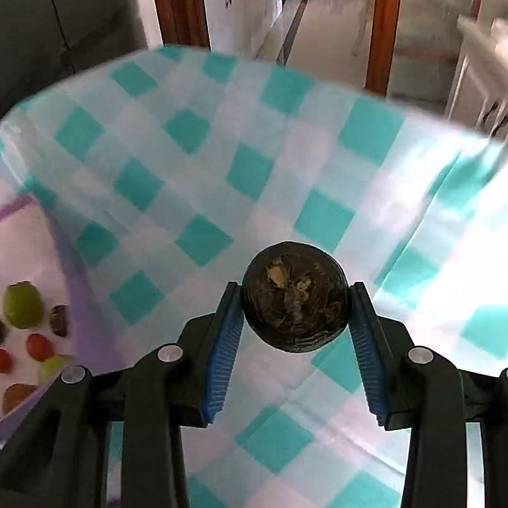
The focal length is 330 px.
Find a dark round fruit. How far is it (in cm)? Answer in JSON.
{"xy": [294, 286], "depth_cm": 11.0}
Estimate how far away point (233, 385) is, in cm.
29.4
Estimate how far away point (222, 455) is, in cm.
24.5
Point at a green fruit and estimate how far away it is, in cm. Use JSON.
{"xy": [21, 301], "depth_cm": 28.4}
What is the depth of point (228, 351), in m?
0.09
